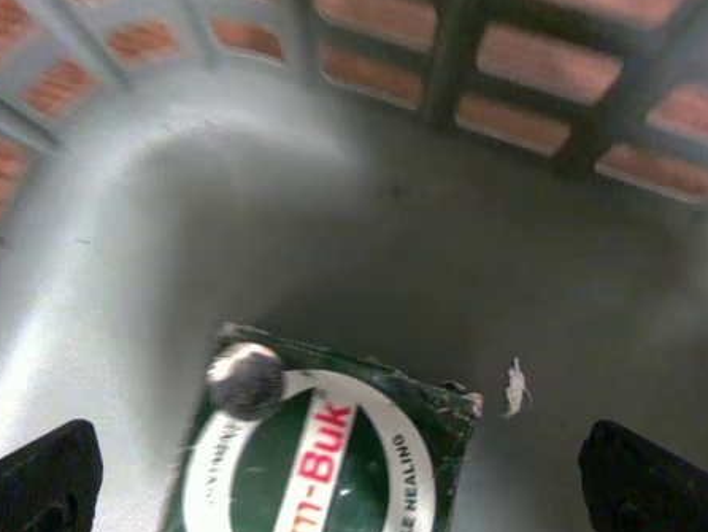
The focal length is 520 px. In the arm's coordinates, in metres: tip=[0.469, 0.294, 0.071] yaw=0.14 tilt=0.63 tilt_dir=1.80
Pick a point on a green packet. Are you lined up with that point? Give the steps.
Green packet: at (326, 480)
Where the gripper would land, going straight down: (338, 435)
Offset right in the image ≈ -0.003 m
Offset up in the image ≈ -0.011 m
Image right, in the arm's axes = (cos(yaw), sin(yaw)) = (cos(0.14), sin(0.14)) = (0.990, 0.140)
Image up, in the arm's axes = (-sin(yaw), cos(yaw)) = (-0.140, 0.990)
Move = offset right × image right + offset up × image up = -0.003 × (0.990, 0.140) + (-0.011) × (-0.140, 0.990) = (-0.001, -0.011) m
New position = tip + move = (0.469, 0.294) + (-0.001, -0.011) = (0.468, 0.283) m
Length of the move = √((-0.001)² + (-0.011)²) = 0.011 m
Lined up (within 0.02 m)? 0.011 < 0.02, so yes
